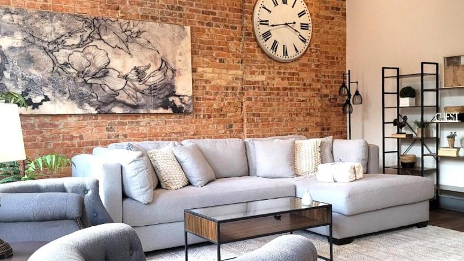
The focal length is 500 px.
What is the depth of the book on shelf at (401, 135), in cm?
608.2
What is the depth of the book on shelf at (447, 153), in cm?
555.1
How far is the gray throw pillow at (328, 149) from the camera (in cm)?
559.0
